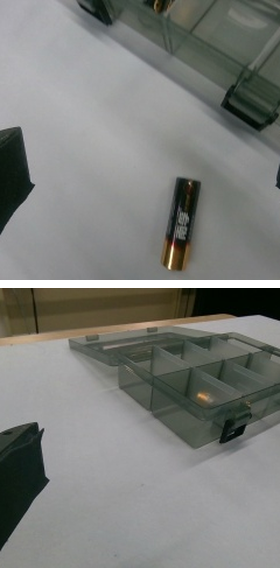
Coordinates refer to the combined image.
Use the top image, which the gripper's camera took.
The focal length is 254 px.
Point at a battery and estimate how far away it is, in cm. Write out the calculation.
Location: (181, 231)
Endpoints: (168, 222), (192, 226)
Size in pixels = √((192 − 168)² + (226 − 222)²) = 24 px
Real size ≈ 1.3 cm
Distance = focal length × real size ÷ size in pixels = 254 × 1.3 ÷ 24 = 13.8 cm
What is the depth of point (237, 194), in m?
0.142
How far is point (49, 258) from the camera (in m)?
0.157
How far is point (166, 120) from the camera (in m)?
0.155
